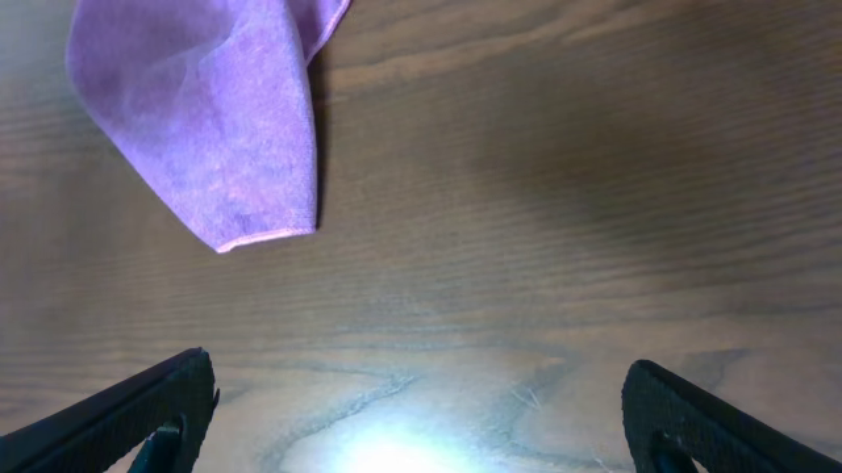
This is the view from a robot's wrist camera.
Work out how far the gripper fingertips are from the purple cloth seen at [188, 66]. Answer in a sentence.
The distance from the fingertips to the purple cloth is 31.7 centimeters.
